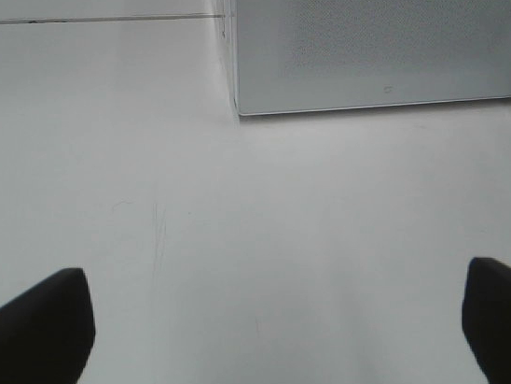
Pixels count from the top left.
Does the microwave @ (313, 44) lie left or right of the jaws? Right.
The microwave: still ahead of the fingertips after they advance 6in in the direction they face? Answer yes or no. Yes.
